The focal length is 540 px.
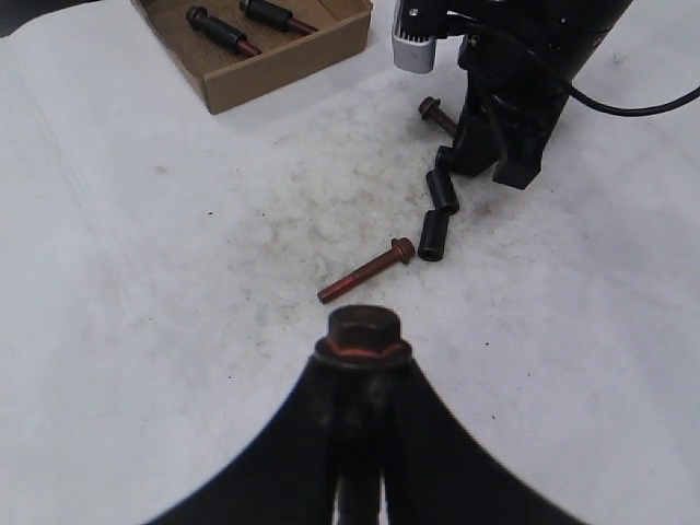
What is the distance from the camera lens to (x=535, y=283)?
1.254ft

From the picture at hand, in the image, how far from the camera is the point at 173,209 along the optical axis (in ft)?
1.274

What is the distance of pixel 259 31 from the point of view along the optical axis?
48.0 centimetres

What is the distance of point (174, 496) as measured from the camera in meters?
0.302

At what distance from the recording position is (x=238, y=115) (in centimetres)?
43.5

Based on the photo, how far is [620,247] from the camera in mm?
402

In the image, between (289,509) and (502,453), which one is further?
(502,453)

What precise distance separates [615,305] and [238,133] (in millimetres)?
305

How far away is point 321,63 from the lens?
0.459 m

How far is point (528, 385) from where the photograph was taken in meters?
0.347

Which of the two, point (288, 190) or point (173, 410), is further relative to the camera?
point (288, 190)

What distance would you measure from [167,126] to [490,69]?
0.248 m

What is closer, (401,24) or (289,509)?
(289,509)

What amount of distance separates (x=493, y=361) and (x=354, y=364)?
0.274 metres

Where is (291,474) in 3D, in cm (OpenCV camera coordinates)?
(-0.8, 3.1, 7.1)

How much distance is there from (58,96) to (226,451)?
306 mm

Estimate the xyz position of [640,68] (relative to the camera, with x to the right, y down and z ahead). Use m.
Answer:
(0.263, -0.155, 0.496)
